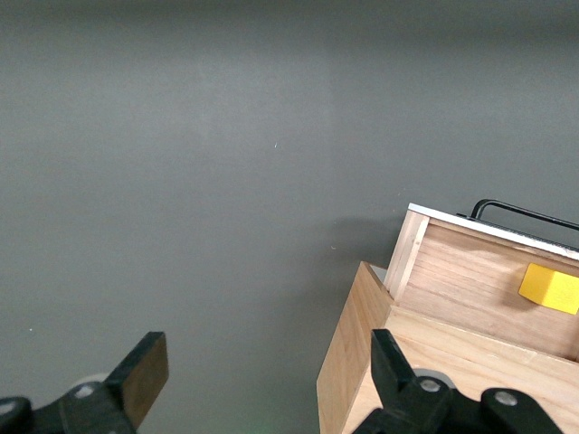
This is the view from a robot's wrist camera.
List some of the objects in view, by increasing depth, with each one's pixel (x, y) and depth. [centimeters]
yellow block: [543, 286], 47.1 cm
wooden drawer box: [448, 295], 50.9 cm

